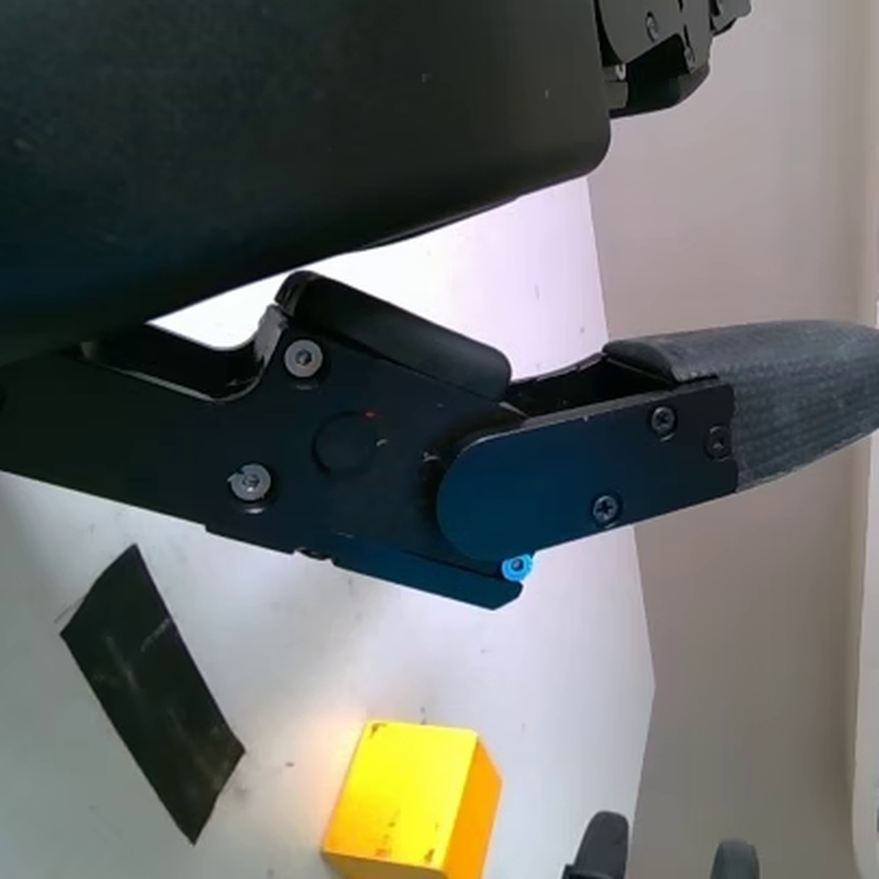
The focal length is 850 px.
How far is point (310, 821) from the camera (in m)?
0.27
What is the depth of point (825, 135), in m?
0.59
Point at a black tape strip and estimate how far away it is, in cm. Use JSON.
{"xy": [122, 639], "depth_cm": 19.6}
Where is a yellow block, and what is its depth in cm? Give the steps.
Position in the image: (421, 793)
Edges: (340, 797), (493, 811)
Apparent span = √((493 − 340)² + (811 − 797)²) = 154 px
Actual span ≈ 5.7 cm
Distance from the camera = focal length × actual span / apparent span = 850 × 5.7 / 154 = 31.5 cm
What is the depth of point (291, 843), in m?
0.26
